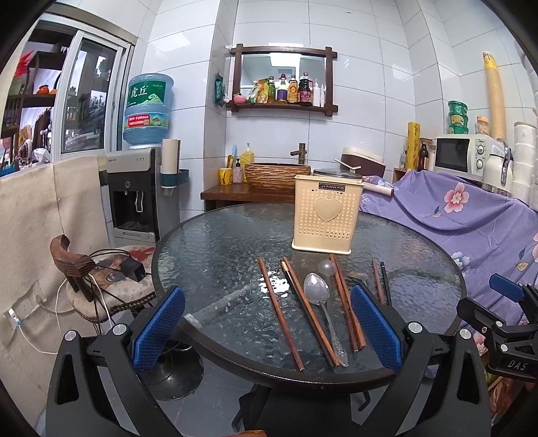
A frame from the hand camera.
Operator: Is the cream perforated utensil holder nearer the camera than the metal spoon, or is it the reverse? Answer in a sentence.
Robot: The metal spoon is nearer.
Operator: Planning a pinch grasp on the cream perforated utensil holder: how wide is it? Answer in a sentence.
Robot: That'd be about 13.2 centimetres.
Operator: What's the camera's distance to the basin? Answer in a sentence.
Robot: The camera is 103.1 centimetres from the basin.
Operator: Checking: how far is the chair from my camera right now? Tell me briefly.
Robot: 43.1 centimetres or so.
